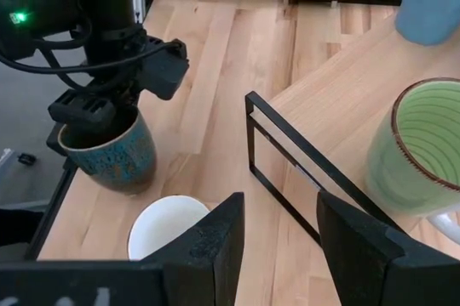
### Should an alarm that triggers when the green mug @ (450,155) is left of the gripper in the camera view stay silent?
yes

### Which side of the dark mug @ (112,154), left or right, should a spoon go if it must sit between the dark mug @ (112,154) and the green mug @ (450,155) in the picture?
right

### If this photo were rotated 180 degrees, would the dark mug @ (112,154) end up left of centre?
no

